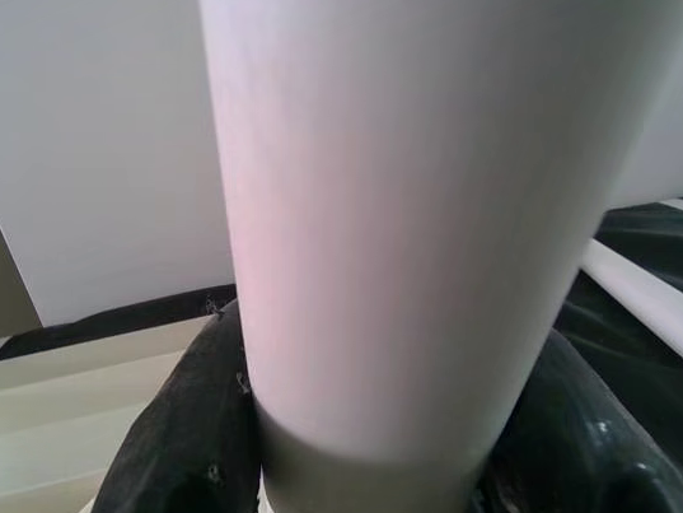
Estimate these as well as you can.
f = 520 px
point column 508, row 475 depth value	0.064 m.
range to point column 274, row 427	0.065 m.
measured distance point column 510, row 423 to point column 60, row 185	0.538 m.
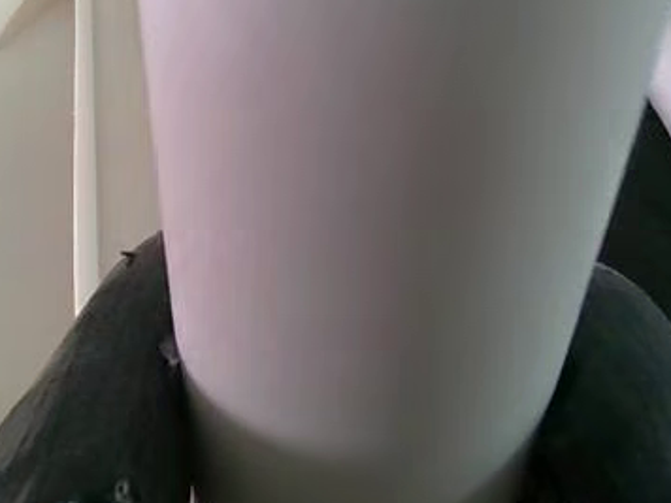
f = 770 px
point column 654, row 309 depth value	0.071 m.
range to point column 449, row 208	0.052 m.
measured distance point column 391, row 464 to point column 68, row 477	0.025 m.
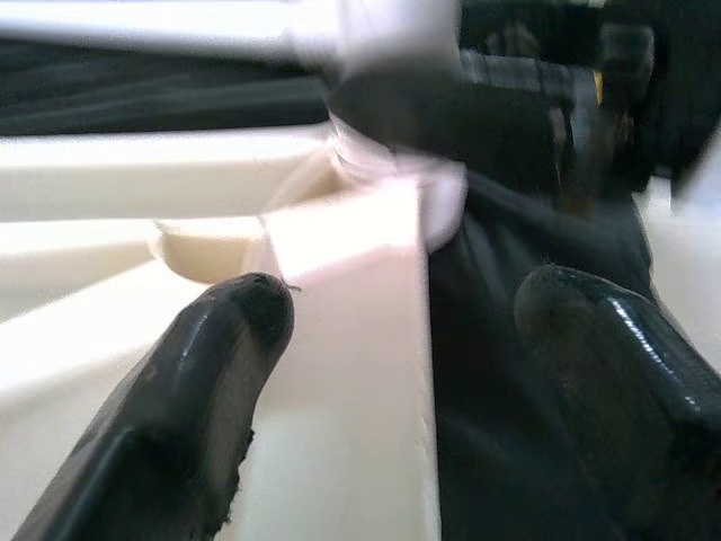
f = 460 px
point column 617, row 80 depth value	0.095 m.
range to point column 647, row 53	0.091 m.
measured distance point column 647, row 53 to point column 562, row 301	0.054 m.
